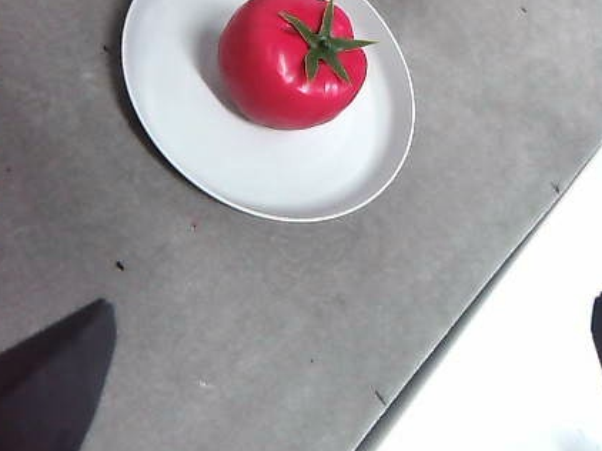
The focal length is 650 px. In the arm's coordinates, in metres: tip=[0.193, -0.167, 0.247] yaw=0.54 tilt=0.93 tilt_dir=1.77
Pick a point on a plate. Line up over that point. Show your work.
Plate: pixel (173, 99)
Going straight down, the gripper lands at: (158, 433)
Offset right in the image: about -0.020 m (measured parallel to the ground, though from here the point appears right of the landing spot)
Offset up in the image: about 0.171 m
Image right, in the arm's axes = (cos(yaw), sin(yaw)) = (cos(0.54), sin(0.54)) = (0.858, 0.514)
Image up, in the arm's axes = (-sin(yaw), cos(yaw)) = (-0.514, 0.858)
Move = offset right * image right + offset up * image up = -0.020 * (0.858, 0.514) + 0.171 * (-0.514, 0.858) = (-0.105, 0.136) m
Target = tip + move = (0.193, -0.167) + (-0.105, 0.136) = (0.088, -0.031) m
Length of the move = sqrt((-0.105)^2 + 0.136^2) = 0.172 m
Lined up to begin with (within 0.02 m)? 0.172 >= 0.02, so no
